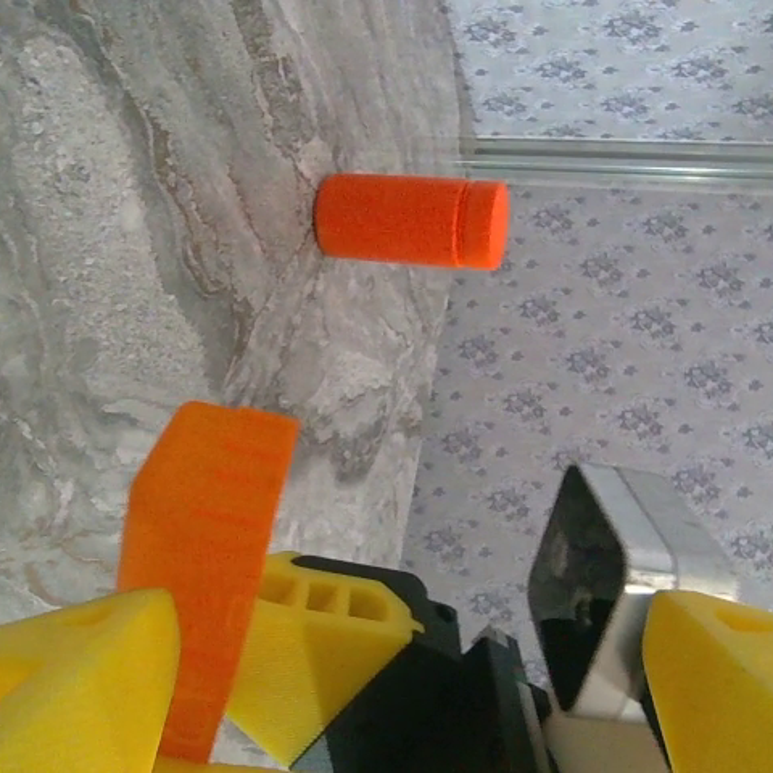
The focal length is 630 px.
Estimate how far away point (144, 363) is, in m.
0.259
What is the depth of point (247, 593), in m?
0.096
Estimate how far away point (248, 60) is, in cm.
29.8
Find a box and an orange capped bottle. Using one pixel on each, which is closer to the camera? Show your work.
Box: at (203, 549), depth: about 9.4 cm
Orange capped bottle: at (411, 219), depth: about 36.3 cm
Depths: 9.4 < 36.3
Closer to the camera: box
